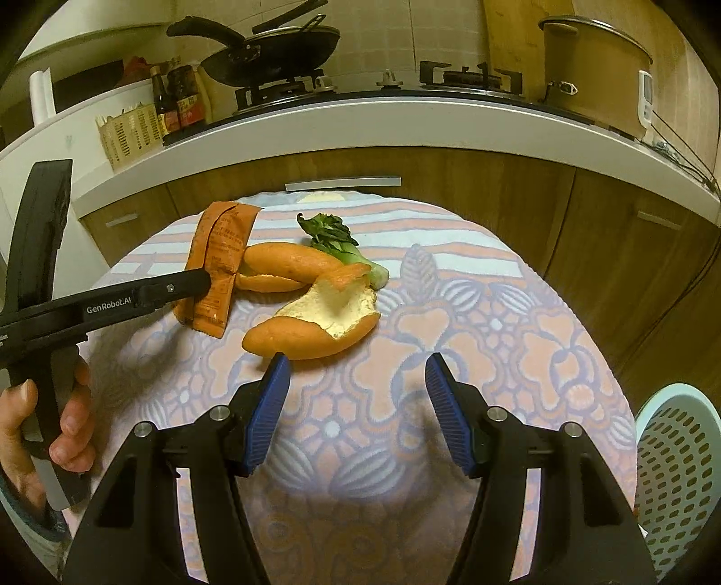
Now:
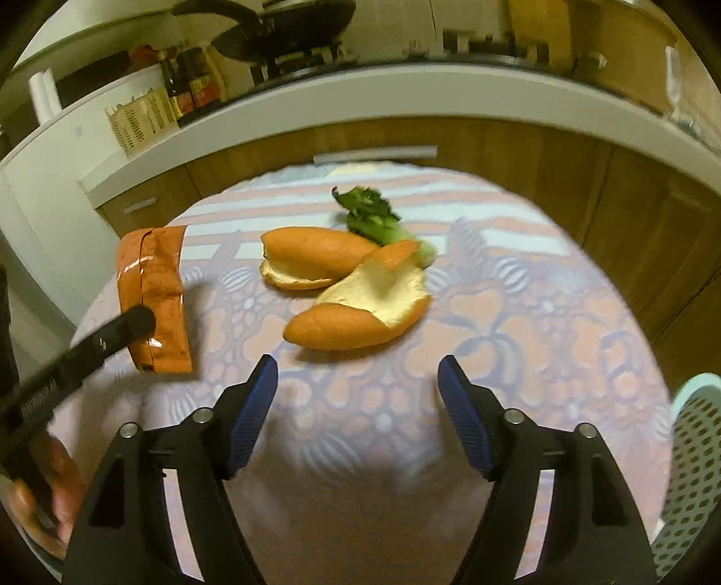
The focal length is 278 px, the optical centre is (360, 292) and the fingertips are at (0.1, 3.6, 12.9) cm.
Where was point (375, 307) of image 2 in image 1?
[328, 323]
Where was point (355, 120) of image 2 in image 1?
[327, 150]
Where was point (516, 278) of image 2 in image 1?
[466, 298]
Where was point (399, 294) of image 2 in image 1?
[350, 313]
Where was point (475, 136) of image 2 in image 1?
[440, 164]
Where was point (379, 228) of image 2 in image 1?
[338, 252]
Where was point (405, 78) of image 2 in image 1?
[379, 108]
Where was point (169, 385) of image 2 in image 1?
[140, 392]
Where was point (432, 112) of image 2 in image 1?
[398, 143]
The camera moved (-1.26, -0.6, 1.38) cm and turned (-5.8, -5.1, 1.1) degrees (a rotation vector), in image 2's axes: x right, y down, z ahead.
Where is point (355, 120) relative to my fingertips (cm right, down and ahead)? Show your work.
In image 1: (327, 150)
Lens distortion: too large to triangulate
Depth ~ 25.9 cm
Right of the camera ~ -0.5 cm
Down from the camera ~ -18.6 cm
Offset = (right, down, depth) - fingertips = (-0.5, -18.6, 25.9) - (0.1, 3.6, 12.9) = (-0.6, -22.2, 13.0) cm
Between the fingers? no
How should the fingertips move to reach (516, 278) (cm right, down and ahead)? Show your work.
In image 1: (466, 298)
Lens distortion: too large to triangulate
Depth ~ 15.4 cm
Right of the camera ~ 9.8 cm
Down from the camera ~ -0.9 cm
Offset = (right, down, depth) - fingertips = (9.8, -0.9, 15.4) - (0.1, 3.6, 12.9) = (9.7, -4.5, 2.5) cm
Between the fingers? no
